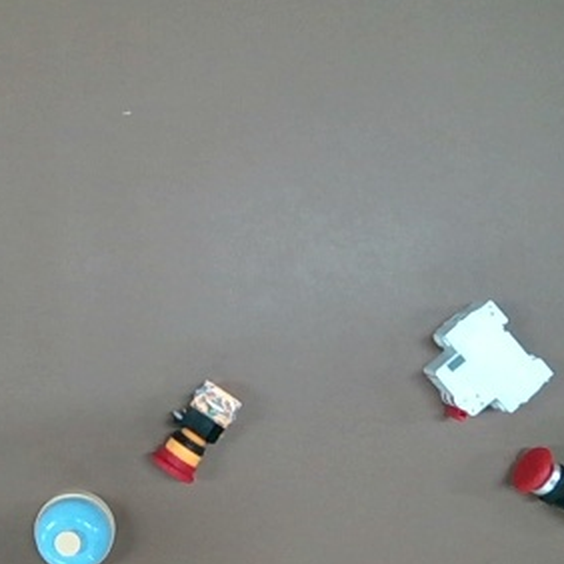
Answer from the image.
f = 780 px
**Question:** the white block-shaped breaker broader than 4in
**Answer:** No

